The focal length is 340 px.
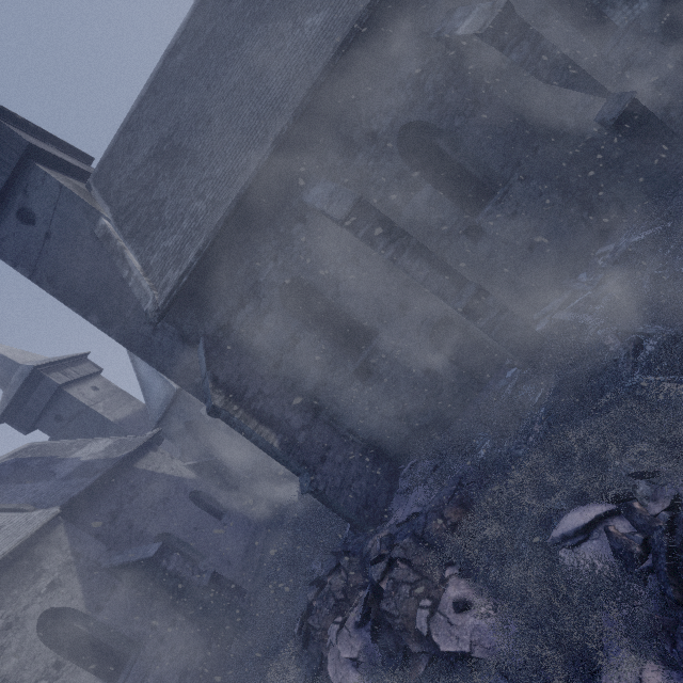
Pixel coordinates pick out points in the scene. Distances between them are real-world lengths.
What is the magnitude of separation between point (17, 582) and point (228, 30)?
15.9 m

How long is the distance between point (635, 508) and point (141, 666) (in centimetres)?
1222

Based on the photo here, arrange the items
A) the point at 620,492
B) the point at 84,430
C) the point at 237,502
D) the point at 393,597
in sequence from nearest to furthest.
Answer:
the point at 620,492 → the point at 393,597 → the point at 237,502 → the point at 84,430

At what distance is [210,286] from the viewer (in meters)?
8.06

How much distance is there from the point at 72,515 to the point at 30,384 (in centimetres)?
1232

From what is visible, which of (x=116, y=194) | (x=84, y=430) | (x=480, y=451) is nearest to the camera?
(x=480, y=451)

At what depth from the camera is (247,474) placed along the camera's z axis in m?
17.8

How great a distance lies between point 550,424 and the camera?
551cm

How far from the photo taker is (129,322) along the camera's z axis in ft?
34.9

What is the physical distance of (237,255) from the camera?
7.96 meters

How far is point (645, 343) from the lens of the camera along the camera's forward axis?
5.25 meters

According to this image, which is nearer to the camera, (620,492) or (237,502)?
(620,492)

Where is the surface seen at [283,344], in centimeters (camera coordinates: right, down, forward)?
(-141, 6, 827)

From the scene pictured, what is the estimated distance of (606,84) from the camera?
7.43 meters

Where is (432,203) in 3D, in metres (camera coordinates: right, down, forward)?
(2.08, -3.15, 7.79)

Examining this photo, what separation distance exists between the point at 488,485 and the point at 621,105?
716 cm

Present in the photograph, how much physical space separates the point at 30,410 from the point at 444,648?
80.9 ft

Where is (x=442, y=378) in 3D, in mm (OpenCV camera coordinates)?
(2482, 906, 8406)

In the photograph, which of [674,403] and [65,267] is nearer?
[674,403]

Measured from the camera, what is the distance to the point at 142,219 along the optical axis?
9359mm

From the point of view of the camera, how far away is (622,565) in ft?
11.0

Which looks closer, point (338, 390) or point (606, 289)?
point (606, 289)

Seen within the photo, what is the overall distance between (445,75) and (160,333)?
33.4 ft
